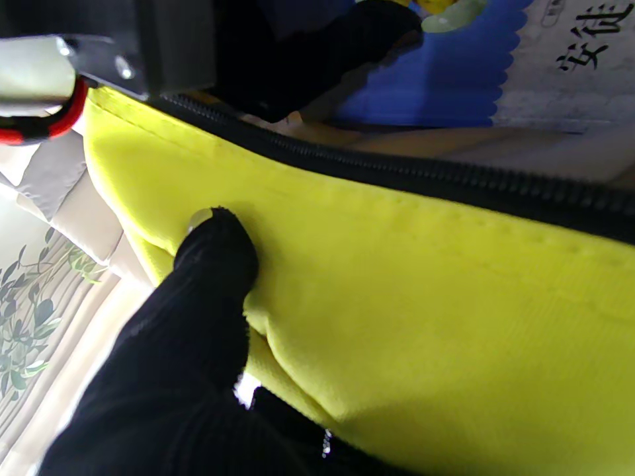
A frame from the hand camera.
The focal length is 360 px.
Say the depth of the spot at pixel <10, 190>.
Close to 0.729 m.
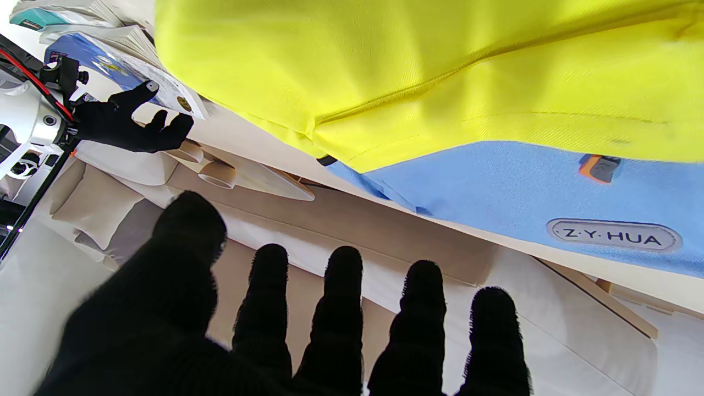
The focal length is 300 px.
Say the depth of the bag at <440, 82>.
Close to 0.162 m.
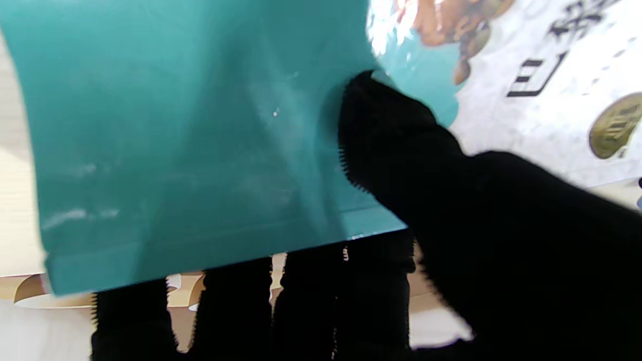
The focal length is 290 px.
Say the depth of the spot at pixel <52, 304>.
Close to 0.399 m.
